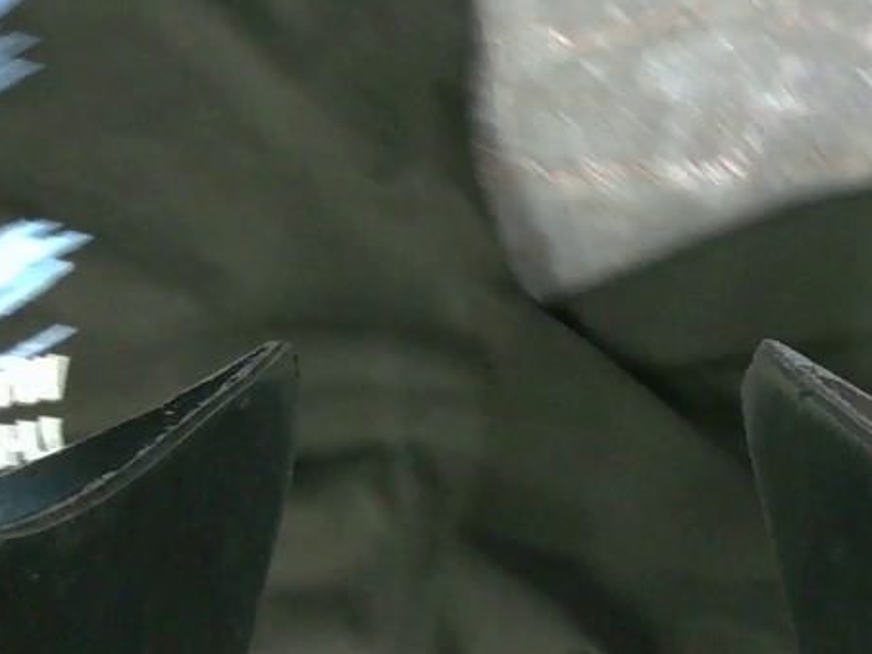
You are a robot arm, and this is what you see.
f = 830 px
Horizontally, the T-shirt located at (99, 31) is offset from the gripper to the left.
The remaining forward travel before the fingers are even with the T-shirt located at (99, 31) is 11 cm.
